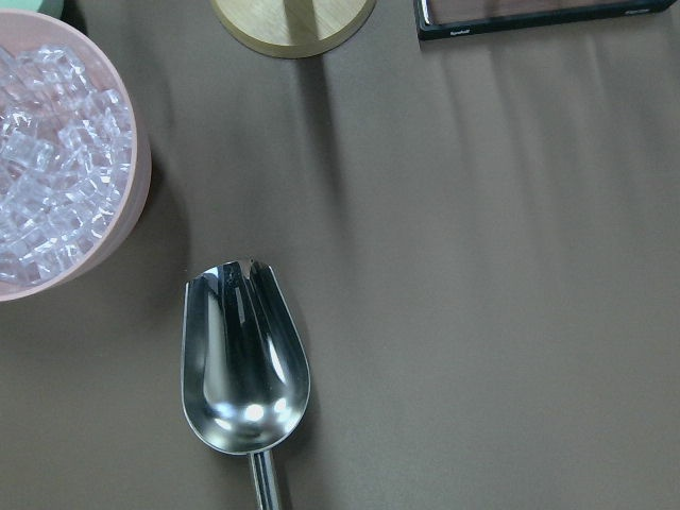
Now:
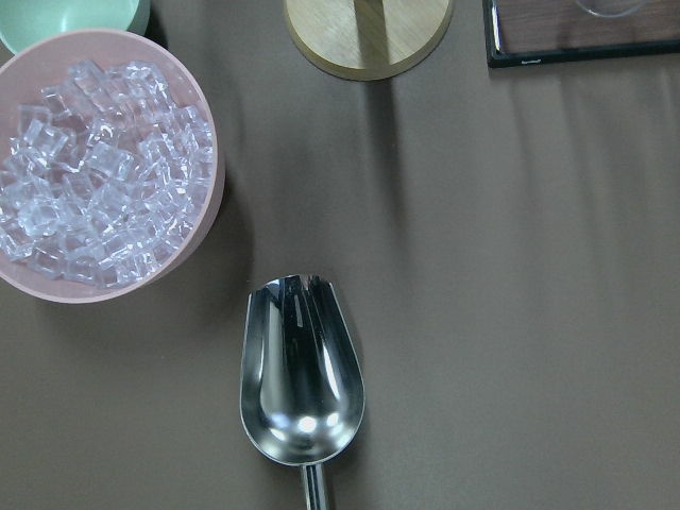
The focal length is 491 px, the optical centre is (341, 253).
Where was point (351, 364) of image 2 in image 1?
[295, 348]
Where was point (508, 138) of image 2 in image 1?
[442, 111]
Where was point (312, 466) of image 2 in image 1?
[260, 454]
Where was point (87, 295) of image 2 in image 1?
[9, 293]
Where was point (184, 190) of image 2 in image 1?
[109, 178]
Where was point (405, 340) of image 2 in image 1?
[350, 320]
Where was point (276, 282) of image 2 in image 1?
[214, 269]
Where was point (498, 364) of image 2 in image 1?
[444, 337]
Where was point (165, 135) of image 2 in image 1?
[86, 122]
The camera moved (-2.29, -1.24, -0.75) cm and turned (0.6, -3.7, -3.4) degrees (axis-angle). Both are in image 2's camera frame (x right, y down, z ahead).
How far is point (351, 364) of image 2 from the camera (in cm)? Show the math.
In image 1: (295, 348)
Lens distortion: small
Corrected for the turn = (295, 348) rotated by (-0.6, 3.7, 3.4) degrees = (321, 351)
Disparity in x = 321 − 351 = -30 px
Pixels from centre = 321 − 341 = -20 px
Depth = (focal length × move right − pixels from centre × move ahead) ÷ disparity = (491 × (-2.29) − (-20) × (-0.75)) ÷ (-30) = (-1124.39 − 15) ÷ (-30) = -1139.39 ÷ (-30) = 38.0 cm
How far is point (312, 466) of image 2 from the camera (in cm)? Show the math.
In image 1: (260, 454)
Lens distortion: small
Corrected for the turn = (260, 454) rotated by (-0.6, 3.7, 3.4) degrees = (280, 454)
Disparity in x = 280 − 312 = -32 px
Pixels from centre = 280 − 341 = -61 px
Depth = (focal length × move right − pixels from centre × move ahead) ÷ disparity = (491 × (-2.29) − (-61) × (-0.75)) ÷ (-32) = (-1124.39 − 45.75) ÷ (-32) = -1170.14 ÷ (-32) = 36.6 cm
